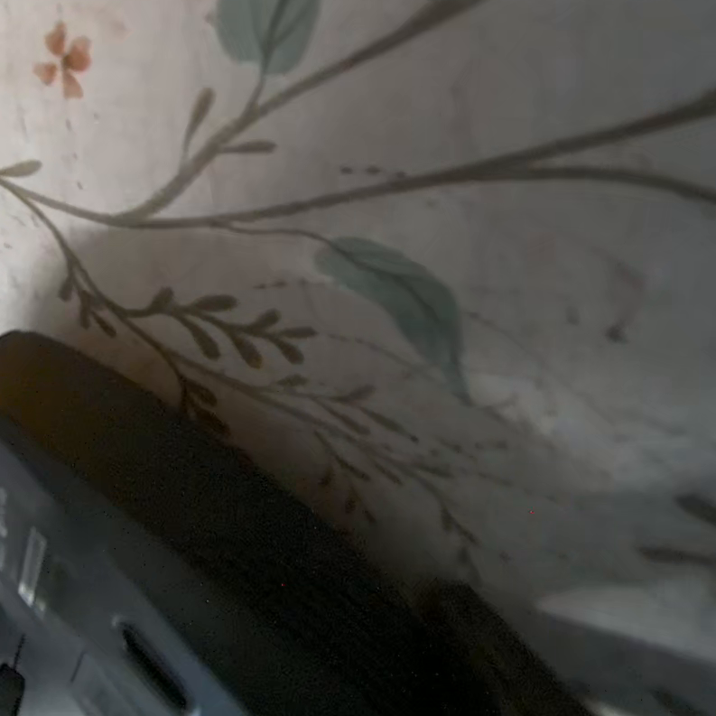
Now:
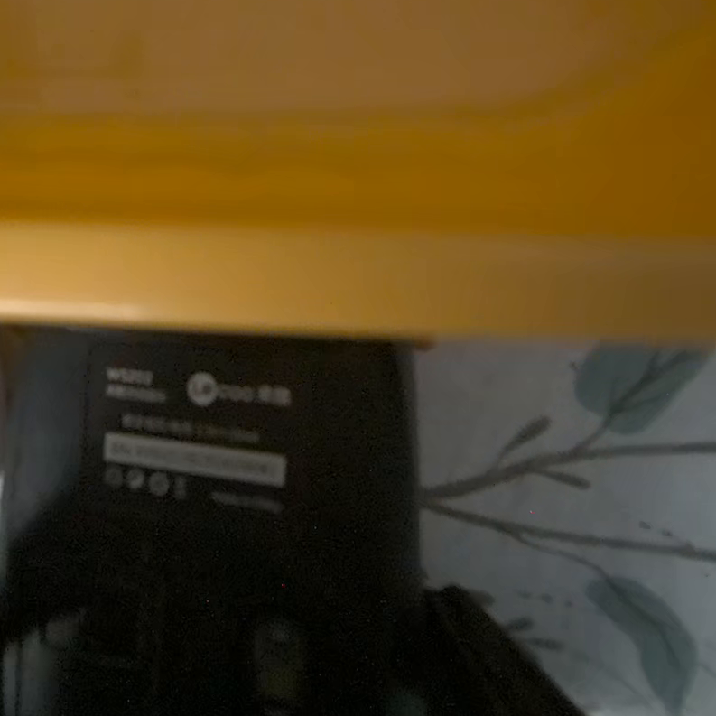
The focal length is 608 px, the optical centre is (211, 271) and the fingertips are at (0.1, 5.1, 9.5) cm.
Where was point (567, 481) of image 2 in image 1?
[253, 150]
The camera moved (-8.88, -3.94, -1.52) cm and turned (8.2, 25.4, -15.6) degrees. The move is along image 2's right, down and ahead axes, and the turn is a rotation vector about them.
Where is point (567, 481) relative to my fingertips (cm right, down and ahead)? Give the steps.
Same point in image 1: (253, 150)
Lens distortion: small
With the camera's turn undone = (253, 150) rotated by (-8.2, -25.4, 15.6) degrees = (-1, 213)
Shift in x = -1 - 567 = -568 px
Pixels from centre = -1 - 211 = -212 px
Depth = (focal length * move right - pixels from centre * move ahead) / shift = (608 * (-8.88) - (-212) * (-1.52)) / (-568) = (-5399.04 - 322.24) / (-568) = -5721.28 / (-568) = 10.1 cm
Right of the camera: about 5.9 cm
Down from the camera: about 3.3 cm
Offset = (right, down, depth) - fingertips = (5.9, 3.3, 10.1) - (0.1, 5.1, 9.5) = (5.8, -1.8, 0.6) cm
Between the fingers? no
